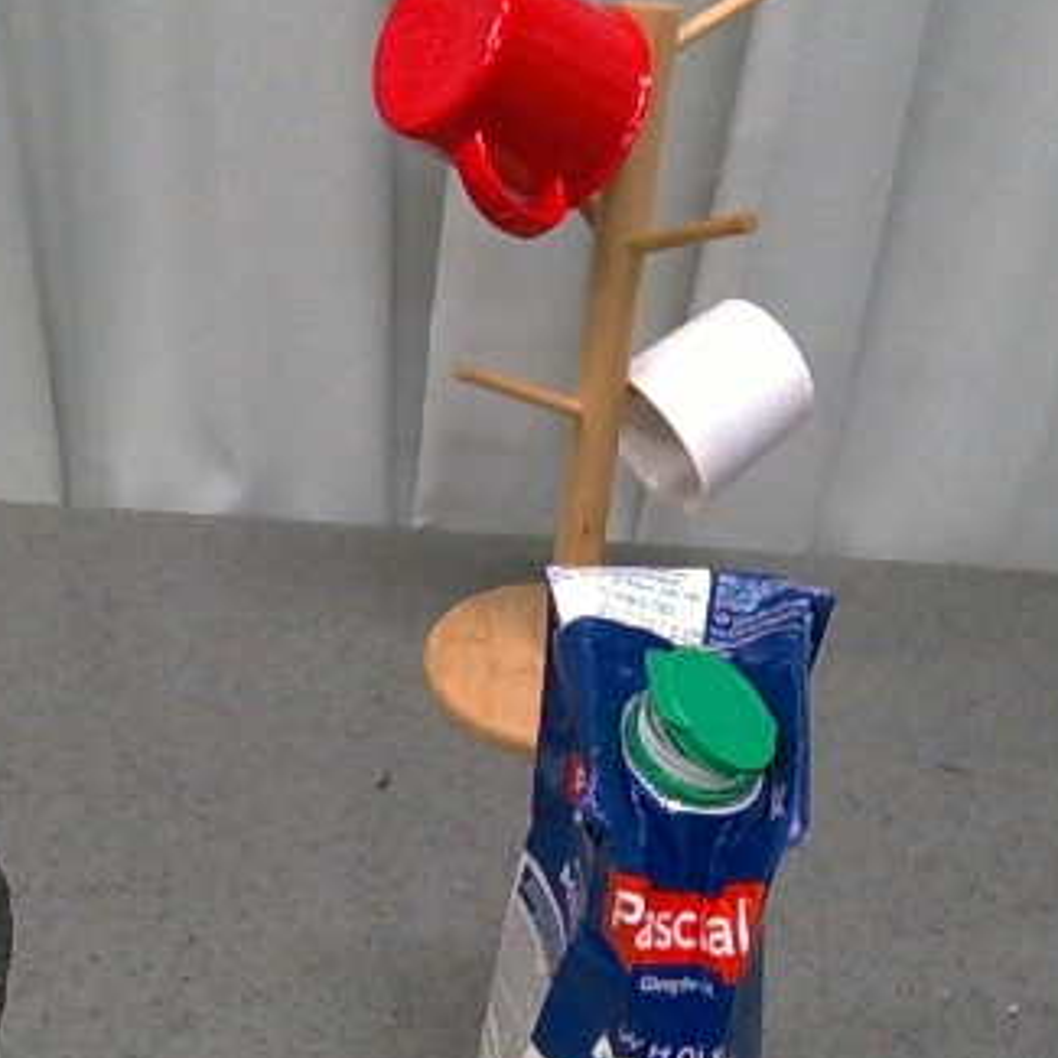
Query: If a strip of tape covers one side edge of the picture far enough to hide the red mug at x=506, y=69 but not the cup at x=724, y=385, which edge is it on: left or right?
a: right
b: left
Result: b
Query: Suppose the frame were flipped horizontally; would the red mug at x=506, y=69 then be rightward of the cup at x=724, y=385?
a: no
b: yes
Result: b
